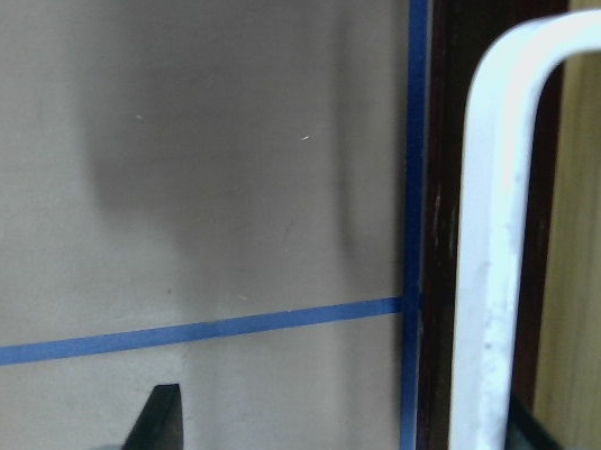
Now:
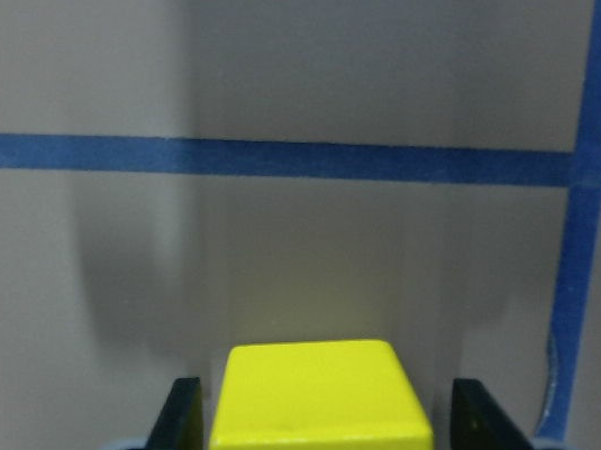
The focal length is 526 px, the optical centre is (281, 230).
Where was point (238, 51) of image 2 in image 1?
out of view
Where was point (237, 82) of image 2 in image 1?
out of view
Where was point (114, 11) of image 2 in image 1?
out of view
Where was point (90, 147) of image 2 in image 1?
out of view
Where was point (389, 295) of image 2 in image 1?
out of view
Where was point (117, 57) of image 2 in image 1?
out of view
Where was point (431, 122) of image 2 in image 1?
out of view
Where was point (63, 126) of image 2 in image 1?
out of view
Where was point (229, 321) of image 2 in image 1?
out of view
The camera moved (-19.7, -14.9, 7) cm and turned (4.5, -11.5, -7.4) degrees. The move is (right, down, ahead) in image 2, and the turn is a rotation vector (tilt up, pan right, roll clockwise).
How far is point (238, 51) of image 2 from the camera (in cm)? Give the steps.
Same point in image 1: out of view, so can't triangulate
Estimated depth ≈ 14.7 cm
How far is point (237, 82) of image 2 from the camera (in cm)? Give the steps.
Same point in image 1: out of view, so can't triangulate
Estimated depth ≈ 14.9 cm
